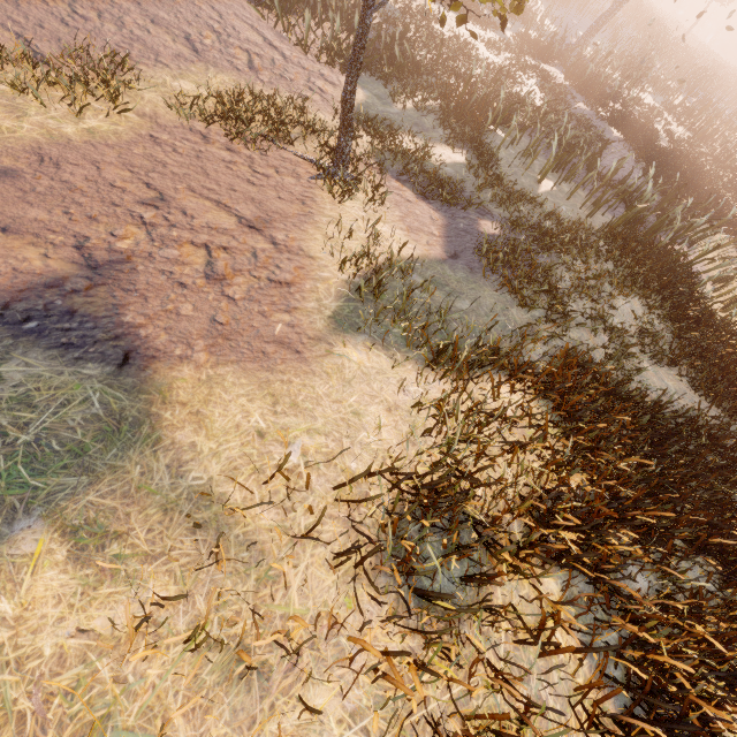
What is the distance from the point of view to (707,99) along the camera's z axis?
88.4 feet

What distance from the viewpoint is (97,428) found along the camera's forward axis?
282 cm

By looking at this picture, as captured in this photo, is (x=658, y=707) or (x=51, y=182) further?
(x=51, y=182)

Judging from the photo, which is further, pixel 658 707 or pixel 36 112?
pixel 36 112

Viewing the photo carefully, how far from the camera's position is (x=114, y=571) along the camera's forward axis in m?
2.29

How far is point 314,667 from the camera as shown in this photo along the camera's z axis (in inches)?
90.3

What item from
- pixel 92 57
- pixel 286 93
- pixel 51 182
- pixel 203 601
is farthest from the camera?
pixel 286 93

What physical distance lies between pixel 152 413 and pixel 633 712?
4571mm

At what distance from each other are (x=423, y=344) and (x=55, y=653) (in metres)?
3.87

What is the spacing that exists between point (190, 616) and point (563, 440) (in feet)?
12.5

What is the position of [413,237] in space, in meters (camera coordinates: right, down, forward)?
(0.80, -2.29, 6.47)

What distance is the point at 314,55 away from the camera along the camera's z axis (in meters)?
9.44

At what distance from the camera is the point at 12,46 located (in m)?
6.09

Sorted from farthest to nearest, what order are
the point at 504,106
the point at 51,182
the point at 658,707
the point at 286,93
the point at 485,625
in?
1. the point at 504,106
2. the point at 286,93
3. the point at 51,182
4. the point at 658,707
5. the point at 485,625

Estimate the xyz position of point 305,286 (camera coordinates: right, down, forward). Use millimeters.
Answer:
(-802, -1052, 4707)

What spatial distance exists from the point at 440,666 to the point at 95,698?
1.95m

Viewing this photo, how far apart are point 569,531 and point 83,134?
8142 millimetres

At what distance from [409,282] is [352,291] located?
102cm

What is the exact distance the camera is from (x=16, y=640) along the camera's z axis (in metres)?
1.98

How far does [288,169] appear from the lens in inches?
265

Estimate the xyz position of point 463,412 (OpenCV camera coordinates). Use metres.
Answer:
(1.03, 0.48, 4.00)

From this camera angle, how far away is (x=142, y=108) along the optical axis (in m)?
6.45

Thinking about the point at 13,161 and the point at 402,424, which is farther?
the point at 13,161
